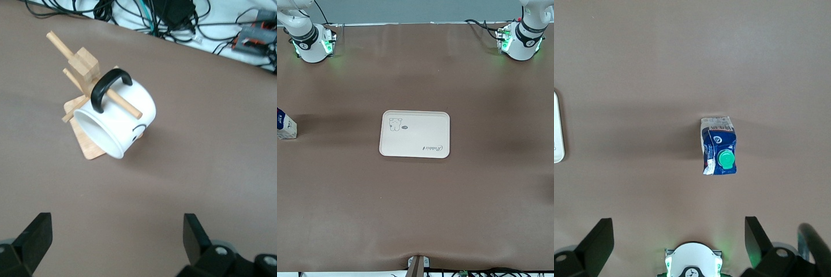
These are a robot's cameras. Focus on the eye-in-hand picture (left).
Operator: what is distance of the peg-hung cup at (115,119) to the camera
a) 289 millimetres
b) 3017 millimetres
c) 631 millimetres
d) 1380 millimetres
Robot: a
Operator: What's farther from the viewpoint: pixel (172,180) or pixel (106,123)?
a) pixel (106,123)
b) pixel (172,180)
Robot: b
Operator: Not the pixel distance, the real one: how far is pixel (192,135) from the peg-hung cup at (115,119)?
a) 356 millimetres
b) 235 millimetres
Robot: a
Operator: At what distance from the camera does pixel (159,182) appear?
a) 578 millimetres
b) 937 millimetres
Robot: a
